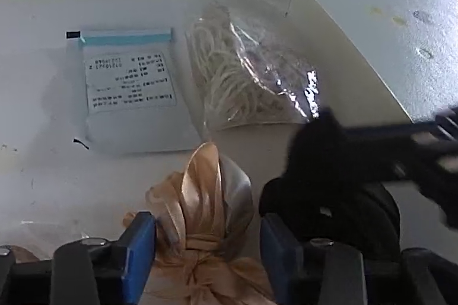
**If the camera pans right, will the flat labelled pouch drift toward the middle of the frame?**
No.

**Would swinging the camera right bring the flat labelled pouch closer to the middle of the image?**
No.

